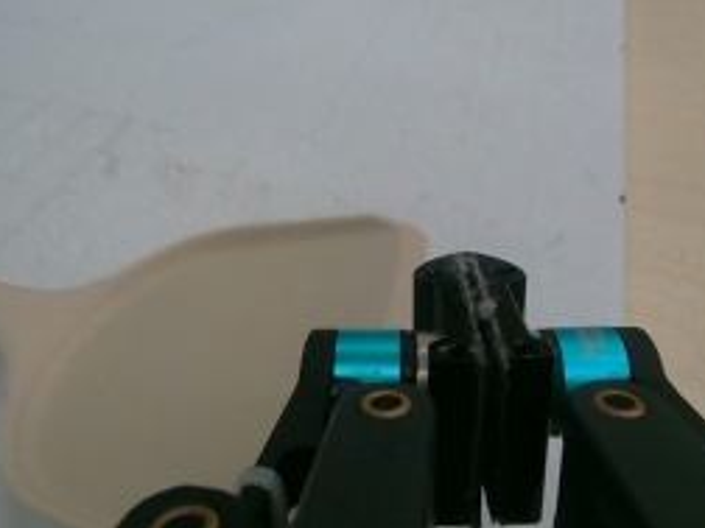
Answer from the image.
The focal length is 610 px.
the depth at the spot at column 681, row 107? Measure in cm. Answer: about 26.6 centimetres
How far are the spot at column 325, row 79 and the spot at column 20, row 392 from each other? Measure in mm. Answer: about 176 millimetres
